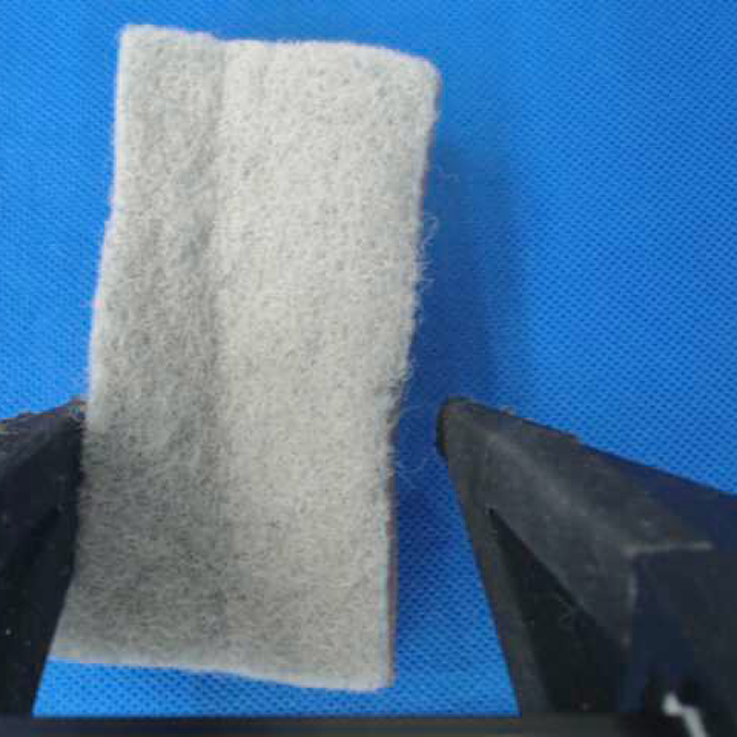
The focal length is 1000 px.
[request] Please estimate the real-world length of the sponge, taking its longest visible dimension. Reply in plain English.
[reply] The estimated length of the sponge is 103 mm.
[request] How much jaw opening does the sponge require? Reply in plain English.
[reply] Measured across, the sponge comes to 52 mm.
